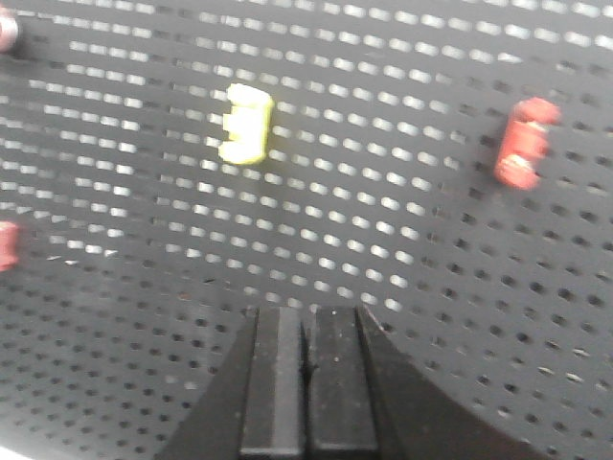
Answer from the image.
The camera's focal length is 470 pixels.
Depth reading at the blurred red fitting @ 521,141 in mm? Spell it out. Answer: Two hundred sixty-six millimetres
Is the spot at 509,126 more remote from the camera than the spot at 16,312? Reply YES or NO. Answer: NO
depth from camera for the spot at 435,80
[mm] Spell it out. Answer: Two hundred ninety-six millimetres
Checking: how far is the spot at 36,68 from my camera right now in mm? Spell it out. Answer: Three hundred sixty-two millimetres
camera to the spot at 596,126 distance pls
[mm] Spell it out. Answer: Two hundred eighty millimetres
